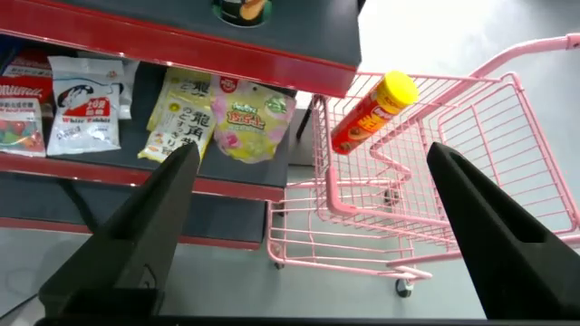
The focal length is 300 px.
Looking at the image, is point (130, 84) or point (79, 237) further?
point (79, 237)

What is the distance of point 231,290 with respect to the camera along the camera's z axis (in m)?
1.050

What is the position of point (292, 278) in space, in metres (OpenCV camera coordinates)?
(0.007, 0.426, 1.110)

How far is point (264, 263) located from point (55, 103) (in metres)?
0.799

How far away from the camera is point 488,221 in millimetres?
85

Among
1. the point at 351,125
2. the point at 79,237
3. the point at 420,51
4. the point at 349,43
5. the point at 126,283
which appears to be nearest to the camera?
the point at 126,283

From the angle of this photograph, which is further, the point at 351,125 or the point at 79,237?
the point at 79,237

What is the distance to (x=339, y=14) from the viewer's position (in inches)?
14.26

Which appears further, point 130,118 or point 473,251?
point 130,118

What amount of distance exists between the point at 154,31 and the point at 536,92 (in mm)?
2602

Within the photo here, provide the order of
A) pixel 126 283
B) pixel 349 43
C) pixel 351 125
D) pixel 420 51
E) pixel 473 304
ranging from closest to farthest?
pixel 126 283 < pixel 349 43 < pixel 351 125 < pixel 473 304 < pixel 420 51

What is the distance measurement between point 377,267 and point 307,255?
0.284 metres

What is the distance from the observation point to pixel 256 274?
42.78 inches

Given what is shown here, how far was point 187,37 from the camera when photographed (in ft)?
1.004

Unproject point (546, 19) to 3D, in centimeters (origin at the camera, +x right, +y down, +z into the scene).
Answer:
(206.3, -117.1, 242.5)

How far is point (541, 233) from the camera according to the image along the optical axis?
79 mm

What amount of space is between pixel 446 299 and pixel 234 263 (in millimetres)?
860

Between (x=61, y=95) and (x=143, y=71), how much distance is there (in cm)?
18.5

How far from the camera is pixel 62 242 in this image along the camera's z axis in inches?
38.55

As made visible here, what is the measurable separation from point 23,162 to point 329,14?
67.4cm

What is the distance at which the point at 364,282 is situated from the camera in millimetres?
1159

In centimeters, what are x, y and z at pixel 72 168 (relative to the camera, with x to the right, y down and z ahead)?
(-46.5, 1.0, 63.3)

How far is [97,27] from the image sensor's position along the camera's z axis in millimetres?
294
